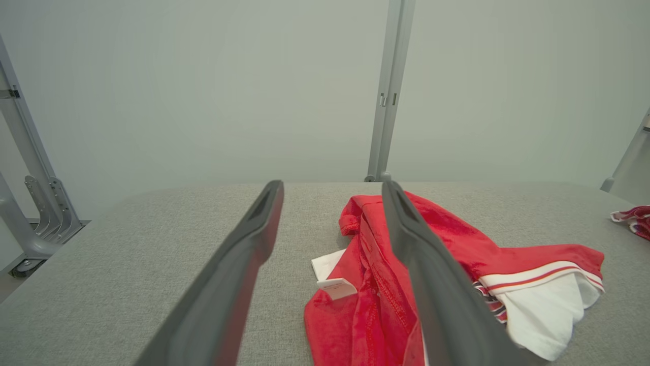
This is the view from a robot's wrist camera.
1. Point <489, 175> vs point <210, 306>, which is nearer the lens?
point <210, 306>
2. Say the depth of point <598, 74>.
75.9 cm
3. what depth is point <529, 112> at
79.7 cm
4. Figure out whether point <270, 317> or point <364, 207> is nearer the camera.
point <270, 317>
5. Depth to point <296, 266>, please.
29.3 cm
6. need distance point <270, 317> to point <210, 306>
21.1 cm
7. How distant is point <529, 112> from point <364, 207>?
84.5 cm
